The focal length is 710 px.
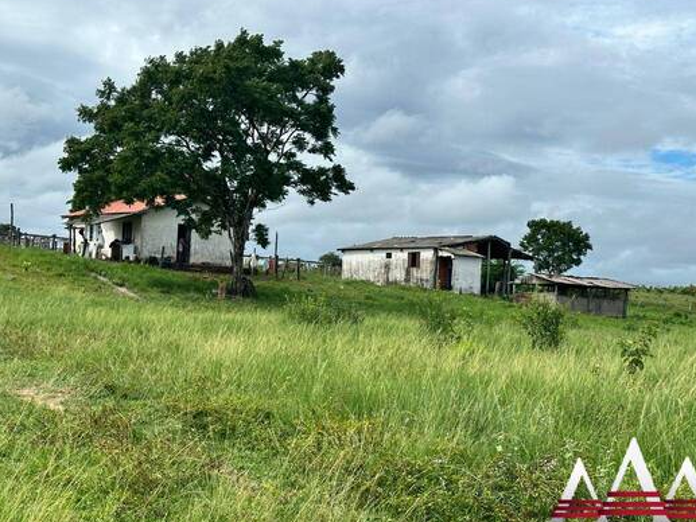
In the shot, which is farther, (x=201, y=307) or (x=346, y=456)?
(x=201, y=307)

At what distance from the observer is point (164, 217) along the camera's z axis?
4340 centimetres

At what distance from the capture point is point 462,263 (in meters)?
48.8

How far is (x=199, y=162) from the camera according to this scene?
3163 cm

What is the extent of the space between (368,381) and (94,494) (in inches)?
152

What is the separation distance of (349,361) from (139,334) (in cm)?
549

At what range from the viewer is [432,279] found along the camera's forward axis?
48642 mm

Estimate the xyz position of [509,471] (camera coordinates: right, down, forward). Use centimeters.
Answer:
(127, 166, 554)

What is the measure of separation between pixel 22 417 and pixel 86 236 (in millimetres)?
44488

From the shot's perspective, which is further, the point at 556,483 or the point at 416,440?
the point at 416,440

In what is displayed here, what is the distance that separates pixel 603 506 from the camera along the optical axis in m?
4.99

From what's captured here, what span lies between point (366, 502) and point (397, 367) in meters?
4.52

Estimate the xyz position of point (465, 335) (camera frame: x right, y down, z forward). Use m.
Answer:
(2.57, 1.64, 15.57)

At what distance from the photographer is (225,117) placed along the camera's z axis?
31.5 m

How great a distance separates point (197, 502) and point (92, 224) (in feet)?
151

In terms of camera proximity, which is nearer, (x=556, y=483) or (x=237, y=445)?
(x=556, y=483)

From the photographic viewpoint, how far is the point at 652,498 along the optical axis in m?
5.01

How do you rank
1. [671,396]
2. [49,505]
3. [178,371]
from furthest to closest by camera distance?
1. [178,371]
2. [671,396]
3. [49,505]

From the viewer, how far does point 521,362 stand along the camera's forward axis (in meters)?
10.4

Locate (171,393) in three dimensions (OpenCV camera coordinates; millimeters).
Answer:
(-2178, 1640, 8839)

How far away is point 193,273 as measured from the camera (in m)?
39.4

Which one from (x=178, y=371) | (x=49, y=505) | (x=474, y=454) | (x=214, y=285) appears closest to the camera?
(x=49, y=505)

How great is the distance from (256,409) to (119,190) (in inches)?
992
